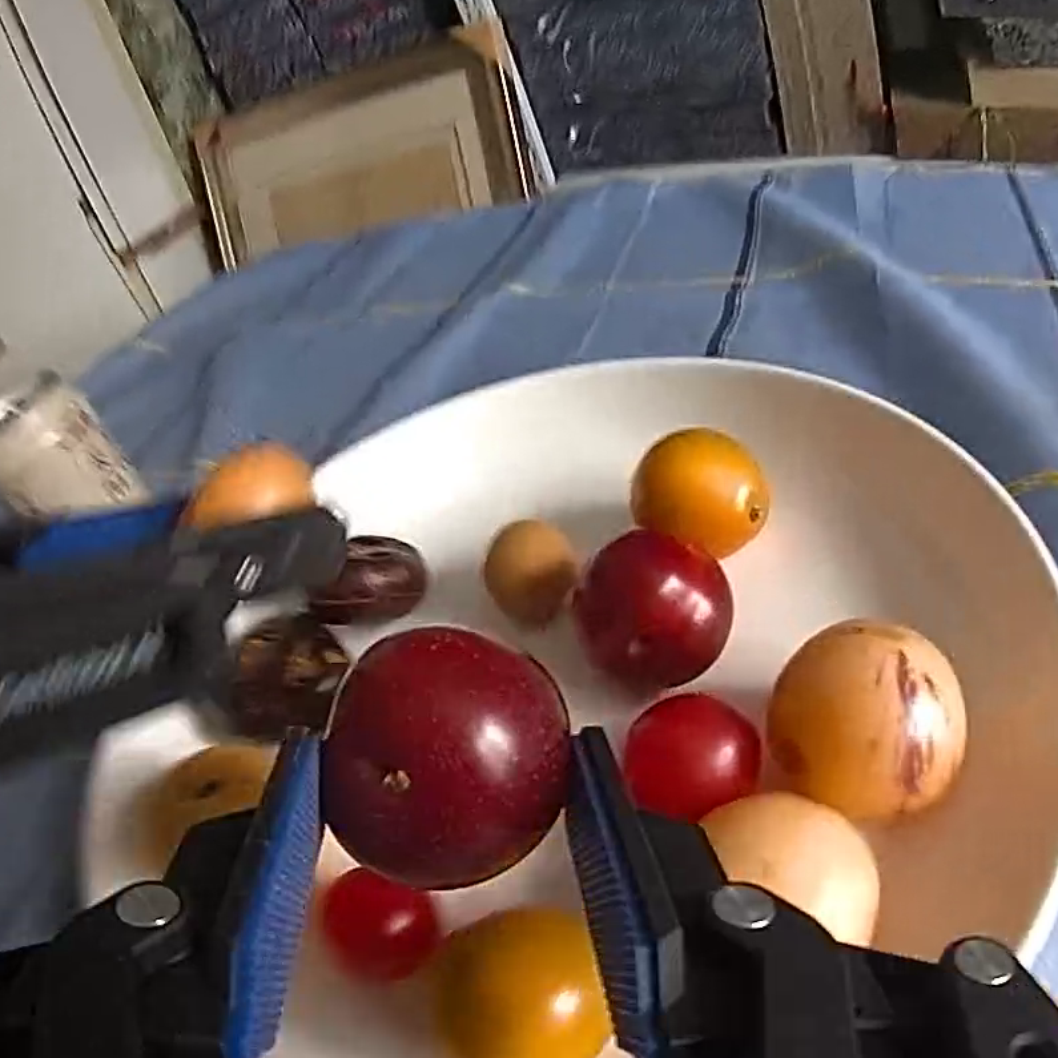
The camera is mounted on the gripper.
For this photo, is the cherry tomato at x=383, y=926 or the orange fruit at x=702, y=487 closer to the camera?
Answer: The cherry tomato is the nearer one.
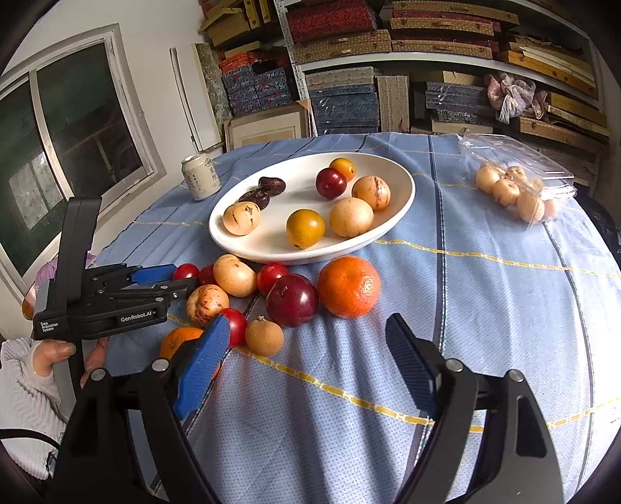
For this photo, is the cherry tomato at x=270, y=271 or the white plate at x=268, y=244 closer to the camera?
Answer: The cherry tomato is the nearer one.
